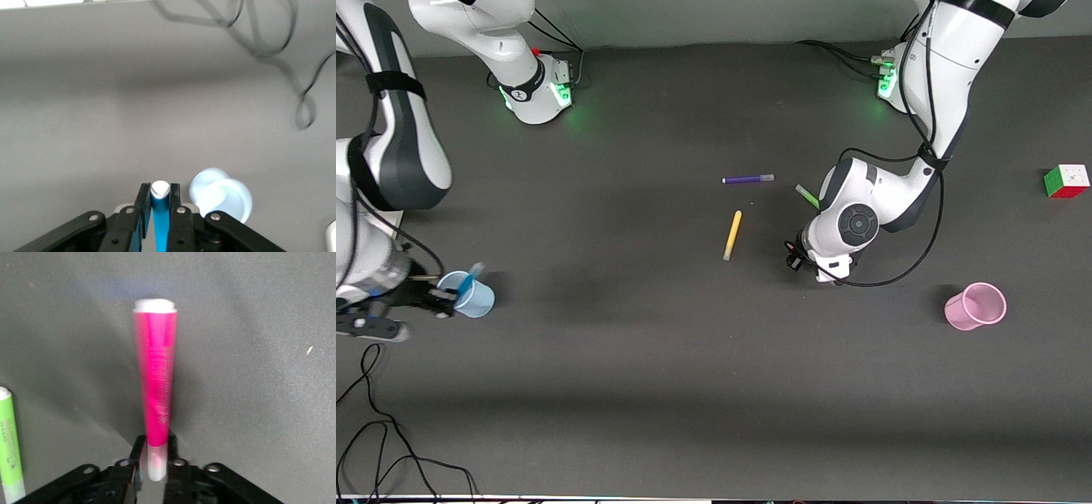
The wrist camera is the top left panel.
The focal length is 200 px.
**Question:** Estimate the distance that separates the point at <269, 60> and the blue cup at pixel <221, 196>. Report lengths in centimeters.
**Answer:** approx. 30.8 centimeters

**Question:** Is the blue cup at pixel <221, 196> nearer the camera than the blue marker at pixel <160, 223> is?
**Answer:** no

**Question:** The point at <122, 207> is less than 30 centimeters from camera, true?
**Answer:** yes

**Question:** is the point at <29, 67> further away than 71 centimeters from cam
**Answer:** no

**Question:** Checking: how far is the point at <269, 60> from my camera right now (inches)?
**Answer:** approx. 17.3 inches

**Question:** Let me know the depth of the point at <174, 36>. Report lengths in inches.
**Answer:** approx. 16.7 inches

